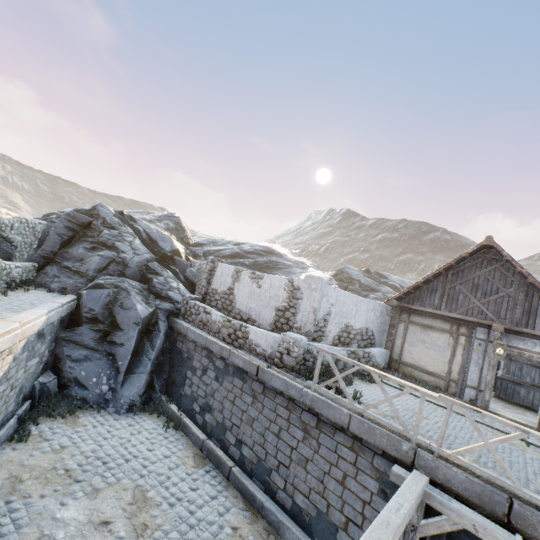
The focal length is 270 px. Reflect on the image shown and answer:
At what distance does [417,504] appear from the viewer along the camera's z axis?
4.34 metres

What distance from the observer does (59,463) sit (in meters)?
7.05

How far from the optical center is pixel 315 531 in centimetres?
619

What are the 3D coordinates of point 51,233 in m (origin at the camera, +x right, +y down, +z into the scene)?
(-10.78, -1.81, 13.34)

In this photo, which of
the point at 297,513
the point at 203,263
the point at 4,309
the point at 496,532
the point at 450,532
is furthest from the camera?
the point at 203,263

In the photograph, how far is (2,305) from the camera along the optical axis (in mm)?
8172

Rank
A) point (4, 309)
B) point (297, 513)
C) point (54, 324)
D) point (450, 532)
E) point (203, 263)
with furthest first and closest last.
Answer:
point (203, 263)
point (54, 324)
point (4, 309)
point (297, 513)
point (450, 532)

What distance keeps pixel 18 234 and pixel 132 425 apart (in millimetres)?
10254

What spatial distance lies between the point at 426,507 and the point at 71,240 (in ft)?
55.8

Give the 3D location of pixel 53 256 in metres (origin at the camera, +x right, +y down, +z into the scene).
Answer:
(-10.75, -0.65, 13.41)

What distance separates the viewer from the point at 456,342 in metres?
10.3

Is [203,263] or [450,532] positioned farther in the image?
[203,263]

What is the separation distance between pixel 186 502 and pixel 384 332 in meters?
9.62

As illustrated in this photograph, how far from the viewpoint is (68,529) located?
552 cm

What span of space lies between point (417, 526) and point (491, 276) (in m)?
8.70

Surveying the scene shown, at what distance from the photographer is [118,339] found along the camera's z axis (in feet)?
35.7

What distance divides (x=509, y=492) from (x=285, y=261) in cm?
2206

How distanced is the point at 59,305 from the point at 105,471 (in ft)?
18.2

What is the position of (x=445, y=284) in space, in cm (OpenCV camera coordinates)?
(696, 59, 1073)

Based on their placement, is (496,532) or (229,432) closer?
(496,532)

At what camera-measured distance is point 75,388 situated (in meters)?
9.70

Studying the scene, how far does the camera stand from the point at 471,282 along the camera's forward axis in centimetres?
1020

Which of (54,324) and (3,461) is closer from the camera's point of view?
(3,461)
